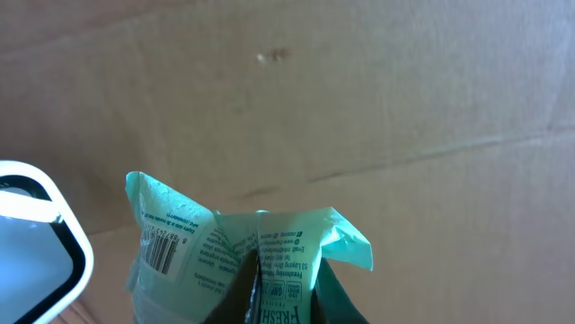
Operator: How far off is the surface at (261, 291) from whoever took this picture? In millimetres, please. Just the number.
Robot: 82
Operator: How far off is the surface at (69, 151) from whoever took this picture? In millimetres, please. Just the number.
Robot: 226
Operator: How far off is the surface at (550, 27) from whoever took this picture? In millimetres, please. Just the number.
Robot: 189
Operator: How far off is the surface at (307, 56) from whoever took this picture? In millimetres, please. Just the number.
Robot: 200
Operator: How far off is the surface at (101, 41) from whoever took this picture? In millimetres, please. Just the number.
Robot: 198
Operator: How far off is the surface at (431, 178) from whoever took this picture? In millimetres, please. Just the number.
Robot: 230
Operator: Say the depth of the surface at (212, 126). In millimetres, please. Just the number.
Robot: 219
